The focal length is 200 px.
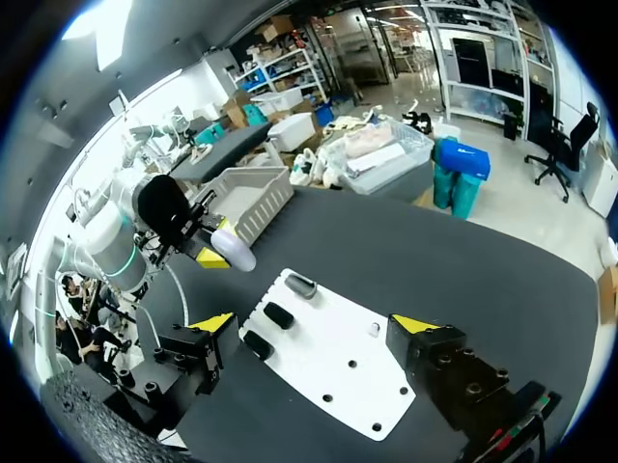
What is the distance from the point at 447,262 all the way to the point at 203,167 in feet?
4.93

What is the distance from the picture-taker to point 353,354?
24.6 centimetres

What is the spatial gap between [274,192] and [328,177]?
18.04 inches

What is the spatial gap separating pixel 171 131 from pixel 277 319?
1521mm

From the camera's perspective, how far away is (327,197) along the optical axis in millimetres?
483

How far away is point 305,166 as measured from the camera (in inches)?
38.32

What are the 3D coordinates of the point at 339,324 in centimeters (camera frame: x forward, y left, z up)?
(28.1, -3.8, -12.1)

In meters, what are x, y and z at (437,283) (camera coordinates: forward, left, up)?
(0.268, -0.192, -0.063)

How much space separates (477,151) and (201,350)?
1.42 metres

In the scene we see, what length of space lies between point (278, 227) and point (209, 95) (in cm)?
512.4

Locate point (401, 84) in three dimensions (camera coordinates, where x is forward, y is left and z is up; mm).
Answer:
(3418, -2087, 3757)

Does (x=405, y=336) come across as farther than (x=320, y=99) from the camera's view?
No

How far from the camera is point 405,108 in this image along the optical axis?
2.49 metres

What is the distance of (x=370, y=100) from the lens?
3.14 metres

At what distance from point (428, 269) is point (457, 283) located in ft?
0.18

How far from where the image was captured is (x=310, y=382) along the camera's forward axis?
0.24 m

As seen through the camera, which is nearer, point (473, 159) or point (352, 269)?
point (352, 269)

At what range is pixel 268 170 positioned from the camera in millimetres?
538

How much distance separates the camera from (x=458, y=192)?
1.00 metres

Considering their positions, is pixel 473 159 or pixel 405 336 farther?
pixel 473 159

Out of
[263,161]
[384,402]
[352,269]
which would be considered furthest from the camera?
[263,161]

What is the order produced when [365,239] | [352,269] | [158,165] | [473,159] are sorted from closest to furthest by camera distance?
[352,269] < [365,239] < [473,159] < [158,165]

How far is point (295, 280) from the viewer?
12.80 inches
